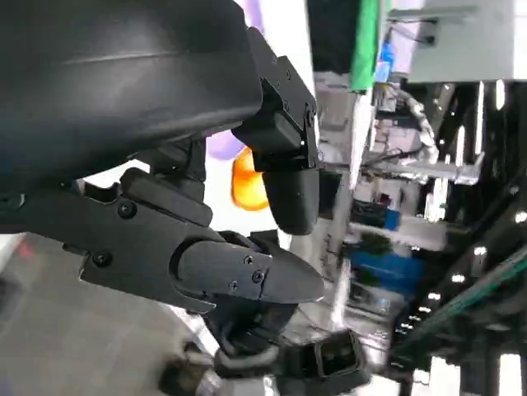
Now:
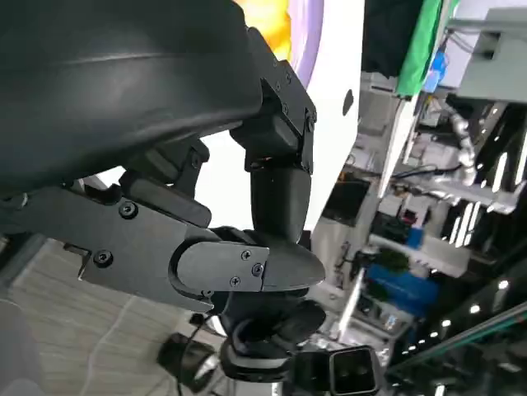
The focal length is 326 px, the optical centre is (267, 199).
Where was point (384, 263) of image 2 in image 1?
[367, 249]
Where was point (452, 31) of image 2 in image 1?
[394, 22]
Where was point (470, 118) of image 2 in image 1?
[425, 100]
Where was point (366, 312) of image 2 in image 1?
[358, 299]
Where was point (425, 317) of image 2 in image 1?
[414, 294]
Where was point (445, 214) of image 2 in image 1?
[416, 192]
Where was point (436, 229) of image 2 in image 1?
[411, 208]
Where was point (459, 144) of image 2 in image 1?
[419, 126]
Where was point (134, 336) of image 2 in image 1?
[130, 365]
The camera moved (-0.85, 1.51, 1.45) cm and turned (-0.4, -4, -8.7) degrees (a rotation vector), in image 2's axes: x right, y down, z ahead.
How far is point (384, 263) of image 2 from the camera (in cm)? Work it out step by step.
Same point in image 1: (367, 249)
Lens distortion: small
Without the rotation = (367, 249) rotated by (0.4, 4, 8.7) degrees = (383, 264)
Disparity in x = 383 - 384 = -1 px, too small to triangulate
Depth ~ 457.6 cm
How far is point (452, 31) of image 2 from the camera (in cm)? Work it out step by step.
Same point in image 1: (394, 22)
Lens distortion: small
Without the rotation = (394, 22) rotated by (0.4, 4, 8.7) degrees = (448, 37)
Disparity in y = 37 - 31 = 6 px, too small to triangulate
Depth ~ 126.9 cm
